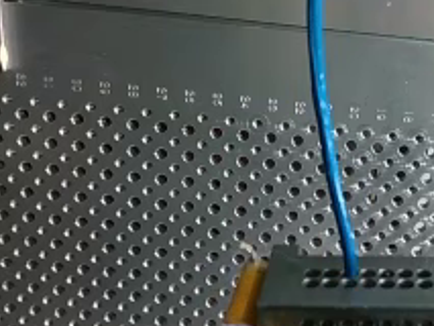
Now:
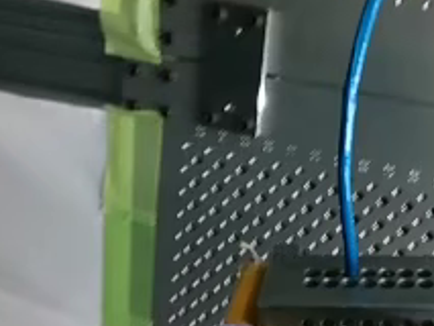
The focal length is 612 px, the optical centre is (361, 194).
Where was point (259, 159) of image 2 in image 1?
[14, 97]
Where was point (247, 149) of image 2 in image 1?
out of view
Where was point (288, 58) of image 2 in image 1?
out of view
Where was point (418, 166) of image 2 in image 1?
[194, 84]
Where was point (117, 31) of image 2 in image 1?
out of view
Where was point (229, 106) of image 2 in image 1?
out of view
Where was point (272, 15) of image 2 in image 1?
out of view
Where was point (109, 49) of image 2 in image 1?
out of view
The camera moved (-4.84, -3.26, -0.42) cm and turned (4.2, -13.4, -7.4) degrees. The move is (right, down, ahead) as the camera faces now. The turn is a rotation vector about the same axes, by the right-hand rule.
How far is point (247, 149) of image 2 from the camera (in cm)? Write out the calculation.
Match in image 1: out of view, so can't triangulate
Depth by eye: about 49.4 cm
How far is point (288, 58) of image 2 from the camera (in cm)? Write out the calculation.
Match in image 1: out of view, so can't triangulate
Depth by eye: about 46.8 cm
